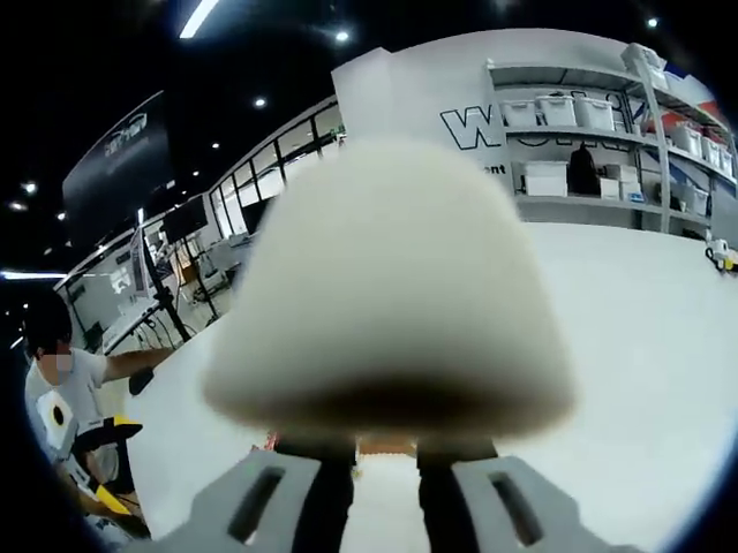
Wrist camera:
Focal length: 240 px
How far away does pixel (198, 404) sit from the point where this was shot? [m] No need to be exact. Digits only. Answer: 0.28
Give me the range from the camera to pixel (384, 114). [m] No need to be exact. Digits only. Answer: 2.03
Is it more than 0.16 m from the camera to pixel (200, 372)? (yes/no) Answer: yes
Next, the distance between pixel (211, 216) and pixel (198, 404). [m] No need to be exact. Digits only. Answer: 6.32
How far is pixel (211, 216) from me, looking through this camera? [m] No need to be exact. Digits only. Answer: 4.76
